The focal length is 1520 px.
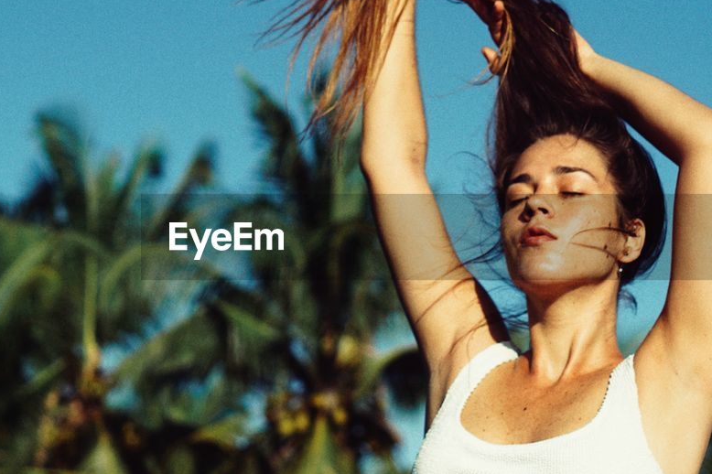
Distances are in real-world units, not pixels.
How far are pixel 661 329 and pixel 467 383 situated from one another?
0.34 meters

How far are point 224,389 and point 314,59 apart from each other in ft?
55.7

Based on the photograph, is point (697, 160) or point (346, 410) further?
point (346, 410)

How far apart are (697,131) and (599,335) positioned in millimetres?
376

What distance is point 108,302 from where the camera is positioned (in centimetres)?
1717

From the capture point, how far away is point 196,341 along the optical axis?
1590cm

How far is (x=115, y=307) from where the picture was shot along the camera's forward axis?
1729 centimetres

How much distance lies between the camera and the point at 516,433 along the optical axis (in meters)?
2.28

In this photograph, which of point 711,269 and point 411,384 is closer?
point 711,269

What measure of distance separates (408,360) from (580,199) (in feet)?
42.5

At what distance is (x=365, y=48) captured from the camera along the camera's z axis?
2812mm

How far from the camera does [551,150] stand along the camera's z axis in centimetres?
253

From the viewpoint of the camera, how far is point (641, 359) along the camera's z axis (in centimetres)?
228

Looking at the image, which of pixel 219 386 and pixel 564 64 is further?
pixel 219 386

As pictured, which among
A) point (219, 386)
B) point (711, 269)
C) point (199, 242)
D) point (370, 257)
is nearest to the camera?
point (711, 269)

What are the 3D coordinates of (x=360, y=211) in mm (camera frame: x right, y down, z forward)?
(40, -250, 15123)

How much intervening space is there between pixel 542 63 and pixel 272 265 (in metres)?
12.8

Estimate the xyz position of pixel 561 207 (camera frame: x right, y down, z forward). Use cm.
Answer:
(33, -5, 245)

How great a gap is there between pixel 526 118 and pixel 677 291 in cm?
55

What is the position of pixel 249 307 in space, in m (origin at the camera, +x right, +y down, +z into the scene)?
(-1.10, 0.72, 15.67)

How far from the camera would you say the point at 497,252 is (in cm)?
277

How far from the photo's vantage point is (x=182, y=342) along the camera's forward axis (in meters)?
16.1

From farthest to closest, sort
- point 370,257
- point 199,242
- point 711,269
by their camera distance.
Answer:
point 370,257 → point 199,242 → point 711,269
